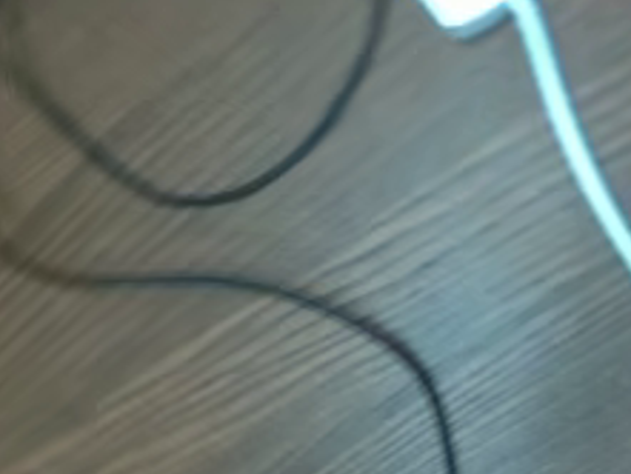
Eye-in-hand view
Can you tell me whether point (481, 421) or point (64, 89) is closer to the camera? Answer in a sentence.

Point (481, 421) is in front.

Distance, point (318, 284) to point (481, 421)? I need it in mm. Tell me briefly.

roughly 100 millimetres

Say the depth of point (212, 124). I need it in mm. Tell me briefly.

Roughly 470 millimetres from the viewpoint.

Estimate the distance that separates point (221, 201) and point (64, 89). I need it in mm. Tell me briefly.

~110 millimetres

